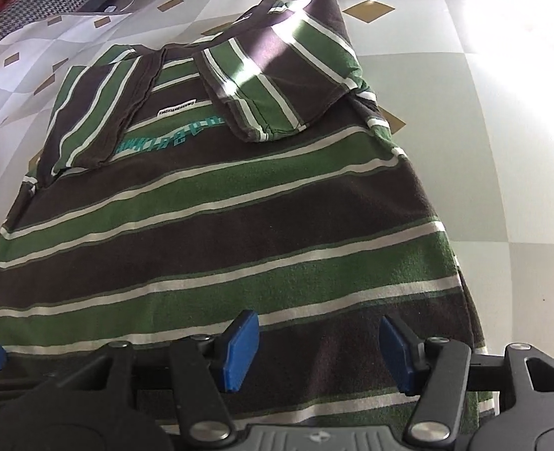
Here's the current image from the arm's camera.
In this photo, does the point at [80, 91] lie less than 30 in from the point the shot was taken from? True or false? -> True
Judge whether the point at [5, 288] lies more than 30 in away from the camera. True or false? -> False
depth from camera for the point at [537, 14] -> About 11.8 in
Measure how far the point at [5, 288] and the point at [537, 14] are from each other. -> About 23.9 in
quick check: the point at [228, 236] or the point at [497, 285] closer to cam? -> The point at [497, 285]
